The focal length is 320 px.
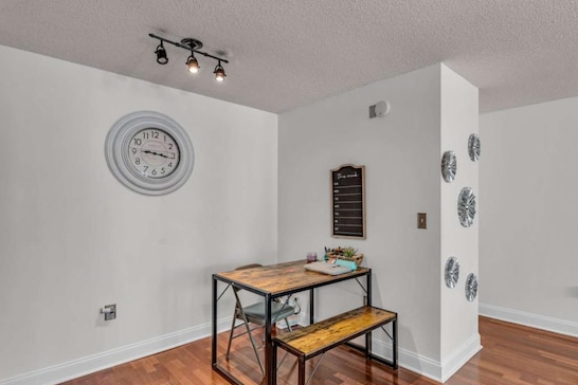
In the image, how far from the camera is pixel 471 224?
2.81 metres

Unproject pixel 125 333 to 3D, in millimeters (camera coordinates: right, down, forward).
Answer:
(-1397, 1215, 2787)

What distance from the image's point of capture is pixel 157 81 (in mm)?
2993

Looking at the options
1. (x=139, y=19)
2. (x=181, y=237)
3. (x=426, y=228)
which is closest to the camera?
(x=139, y=19)

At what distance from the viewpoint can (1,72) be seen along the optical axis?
7.75 feet

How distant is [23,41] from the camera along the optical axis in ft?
7.56

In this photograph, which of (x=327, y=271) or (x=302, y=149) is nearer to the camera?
(x=327, y=271)

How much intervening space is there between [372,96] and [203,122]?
1672mm

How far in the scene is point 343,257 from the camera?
2943 mm

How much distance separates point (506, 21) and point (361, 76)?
1100 millimetres

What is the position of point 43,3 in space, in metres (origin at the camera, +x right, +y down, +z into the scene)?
(-1.34, -1.04, 1.87)

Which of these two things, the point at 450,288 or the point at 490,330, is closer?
the point at 450,288

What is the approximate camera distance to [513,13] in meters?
1.79

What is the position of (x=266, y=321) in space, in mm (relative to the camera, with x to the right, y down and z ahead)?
(-149, 865, 2144)

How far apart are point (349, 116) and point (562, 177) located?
90.7 inches

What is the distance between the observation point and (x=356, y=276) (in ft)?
8.88

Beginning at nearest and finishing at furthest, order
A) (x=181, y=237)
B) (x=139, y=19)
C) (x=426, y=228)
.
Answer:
(x=139, y=19), (x=426, y=228), (x=181, y=237)

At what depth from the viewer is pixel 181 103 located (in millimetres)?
3189

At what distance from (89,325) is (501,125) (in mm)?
4564

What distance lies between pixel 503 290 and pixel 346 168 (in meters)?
2.40

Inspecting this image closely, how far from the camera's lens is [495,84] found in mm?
2843

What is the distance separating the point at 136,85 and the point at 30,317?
6.56 ft

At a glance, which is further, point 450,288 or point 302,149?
point 302,149
